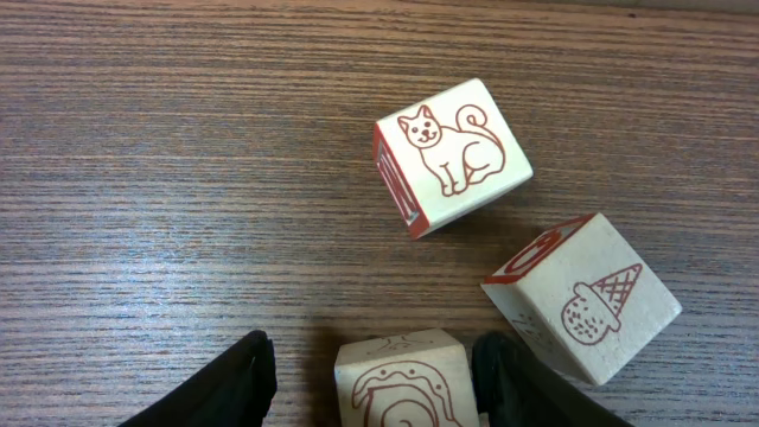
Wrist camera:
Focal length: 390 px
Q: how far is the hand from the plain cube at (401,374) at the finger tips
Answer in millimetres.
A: 11
